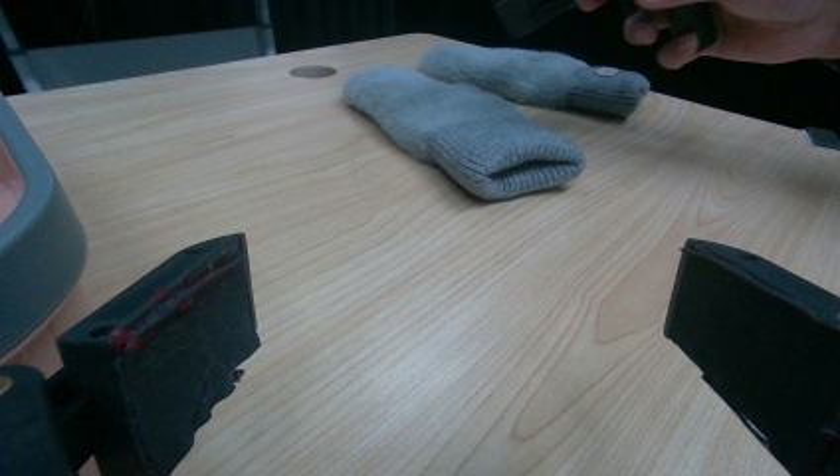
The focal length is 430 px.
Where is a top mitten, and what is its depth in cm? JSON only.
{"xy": [537, 78], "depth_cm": 39.6}
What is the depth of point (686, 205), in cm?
26.8
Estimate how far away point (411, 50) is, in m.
0.557
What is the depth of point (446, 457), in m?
0.133
